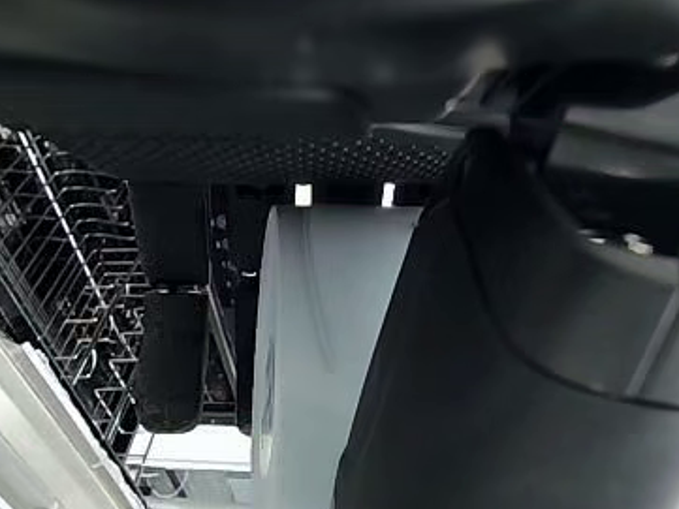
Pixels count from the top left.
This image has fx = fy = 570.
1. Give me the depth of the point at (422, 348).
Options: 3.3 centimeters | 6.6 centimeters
6.6 centimeters
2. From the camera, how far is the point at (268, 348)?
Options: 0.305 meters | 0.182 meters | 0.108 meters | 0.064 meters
0.108 meters
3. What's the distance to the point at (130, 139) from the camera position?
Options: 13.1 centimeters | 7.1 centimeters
7.1 centimeters
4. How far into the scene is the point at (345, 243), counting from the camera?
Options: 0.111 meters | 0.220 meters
0.111 meters
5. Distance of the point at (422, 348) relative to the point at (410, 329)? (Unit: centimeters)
0.3 centimeters
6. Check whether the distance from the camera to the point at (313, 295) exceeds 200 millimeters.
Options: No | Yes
No
